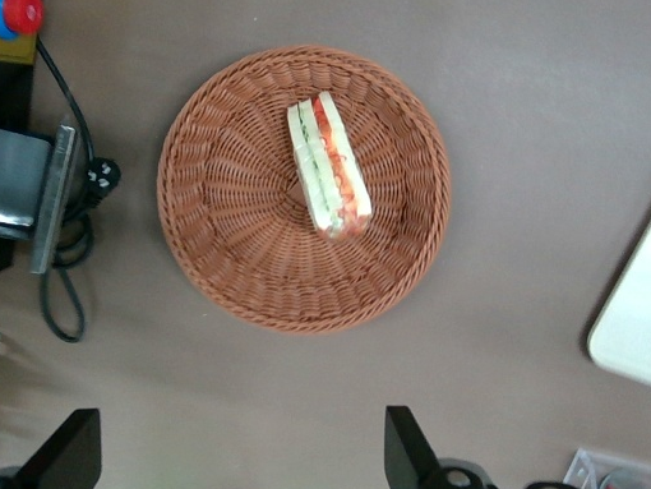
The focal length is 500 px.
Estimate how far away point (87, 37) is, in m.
0.511
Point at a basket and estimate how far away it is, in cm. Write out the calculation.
Position in the image: (221, 235)
Edge pixels: (157, 189), (449, 189)
Apparent size = 449 - 157 = 292 px
Actual size ≈ 29.0 cm
Distance = focal length · actual size / apparent size = 500 · 29.0 / 292 = 49.7 cm
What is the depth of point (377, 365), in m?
0.593
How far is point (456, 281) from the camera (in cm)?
56.6
